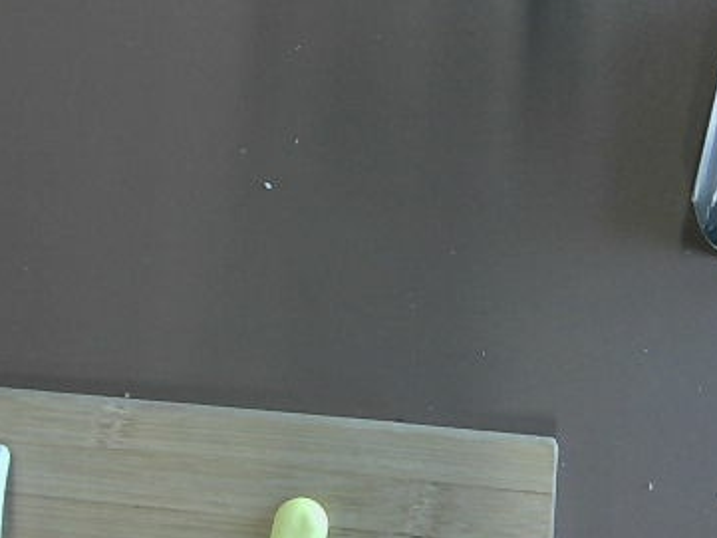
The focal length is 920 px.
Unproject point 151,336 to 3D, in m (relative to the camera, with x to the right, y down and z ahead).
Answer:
(-0.091, 0.029, 0.416)

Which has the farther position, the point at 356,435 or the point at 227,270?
the point at 227,270

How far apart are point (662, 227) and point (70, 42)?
0.279 metres

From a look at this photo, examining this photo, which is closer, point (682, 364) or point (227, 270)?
point (682, 364)

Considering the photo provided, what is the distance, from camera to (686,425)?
0.374 meters

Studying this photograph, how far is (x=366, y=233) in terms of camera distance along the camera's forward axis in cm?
40.0

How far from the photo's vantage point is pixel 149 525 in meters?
0.394

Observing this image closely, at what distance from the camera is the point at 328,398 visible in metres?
0.400

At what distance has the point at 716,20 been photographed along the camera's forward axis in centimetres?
37.7

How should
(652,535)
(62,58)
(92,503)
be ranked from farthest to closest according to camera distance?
(62,58), (92,503), (652,535)

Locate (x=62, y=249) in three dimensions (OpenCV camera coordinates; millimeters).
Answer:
(-133, -9, 425)

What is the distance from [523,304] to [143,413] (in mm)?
166

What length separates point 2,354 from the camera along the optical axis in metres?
0.428

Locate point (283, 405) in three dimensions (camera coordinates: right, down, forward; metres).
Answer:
(-0.032, 0.059, 0.404)

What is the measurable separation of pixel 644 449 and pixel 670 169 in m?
0.117

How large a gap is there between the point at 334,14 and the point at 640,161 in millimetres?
149

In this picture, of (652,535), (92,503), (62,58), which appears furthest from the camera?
(62,58)

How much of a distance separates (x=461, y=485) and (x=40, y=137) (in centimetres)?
24.4

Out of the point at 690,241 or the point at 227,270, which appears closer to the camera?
the point at 690,241

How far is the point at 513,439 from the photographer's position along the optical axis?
0.373 m

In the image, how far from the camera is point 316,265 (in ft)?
1.325

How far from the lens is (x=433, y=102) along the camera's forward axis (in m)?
0.398

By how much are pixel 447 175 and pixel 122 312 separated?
15.7 centimetres
